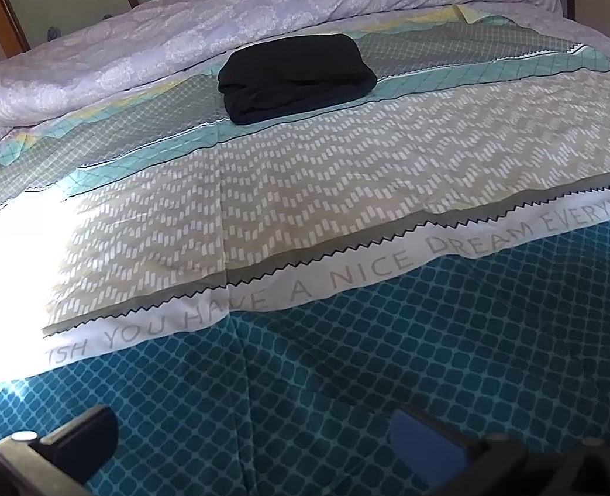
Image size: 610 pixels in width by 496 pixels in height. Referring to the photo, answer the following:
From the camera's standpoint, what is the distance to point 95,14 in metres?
1.879

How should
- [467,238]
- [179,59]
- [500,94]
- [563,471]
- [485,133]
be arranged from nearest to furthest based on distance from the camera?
[563,471] → [467,238] → [485,133] → [500,94] → [179,59]

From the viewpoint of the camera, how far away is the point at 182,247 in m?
0.395

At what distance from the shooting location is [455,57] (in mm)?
661

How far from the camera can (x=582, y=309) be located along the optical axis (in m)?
0.251

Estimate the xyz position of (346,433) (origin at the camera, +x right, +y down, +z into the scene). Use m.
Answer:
(0.023, 0.096, 0.214)

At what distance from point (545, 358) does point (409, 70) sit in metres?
0.540

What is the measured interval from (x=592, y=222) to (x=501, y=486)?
1.082 ft

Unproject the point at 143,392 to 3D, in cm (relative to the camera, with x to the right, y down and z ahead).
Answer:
(-10.7, 9.5, 26.4)

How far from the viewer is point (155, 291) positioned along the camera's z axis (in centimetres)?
35.0

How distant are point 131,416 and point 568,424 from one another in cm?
26.2

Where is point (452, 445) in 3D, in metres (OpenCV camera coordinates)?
(0.038, 0.048, 0.096)

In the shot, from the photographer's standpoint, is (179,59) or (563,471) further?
(179,59)

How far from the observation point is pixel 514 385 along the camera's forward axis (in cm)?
21.3

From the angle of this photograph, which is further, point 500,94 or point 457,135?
point 500,94

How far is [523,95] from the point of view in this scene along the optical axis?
528mm

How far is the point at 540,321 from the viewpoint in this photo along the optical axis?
25.0 cm

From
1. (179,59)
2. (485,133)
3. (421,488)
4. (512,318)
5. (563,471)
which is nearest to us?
(563,471)

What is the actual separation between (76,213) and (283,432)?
1.415ft

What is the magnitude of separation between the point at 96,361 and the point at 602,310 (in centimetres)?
36.9

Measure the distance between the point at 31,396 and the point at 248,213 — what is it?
0.840ft

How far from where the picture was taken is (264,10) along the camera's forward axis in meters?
0.996

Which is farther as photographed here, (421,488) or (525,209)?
(525,209)
